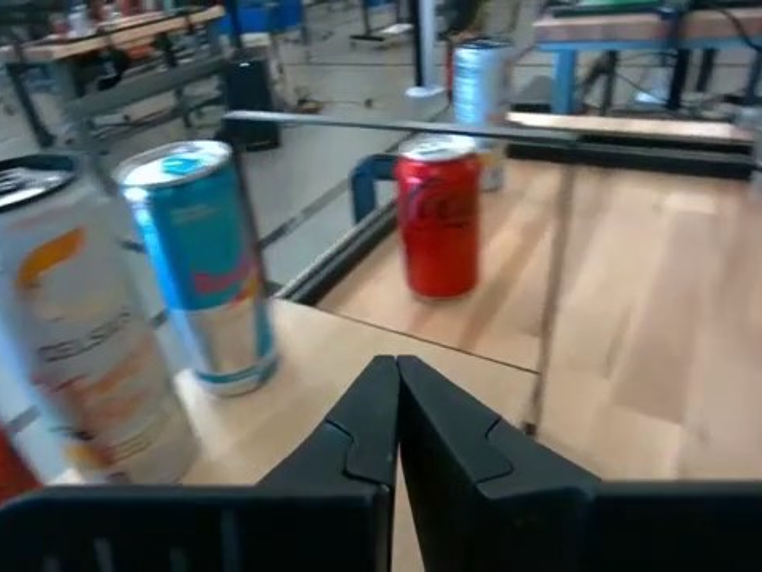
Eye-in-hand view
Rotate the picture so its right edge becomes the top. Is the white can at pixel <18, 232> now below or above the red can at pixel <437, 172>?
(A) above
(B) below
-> (B)
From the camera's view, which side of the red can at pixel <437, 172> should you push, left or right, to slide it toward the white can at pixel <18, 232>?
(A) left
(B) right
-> (B)
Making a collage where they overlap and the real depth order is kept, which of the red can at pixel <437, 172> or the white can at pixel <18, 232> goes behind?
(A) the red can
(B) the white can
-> (A)
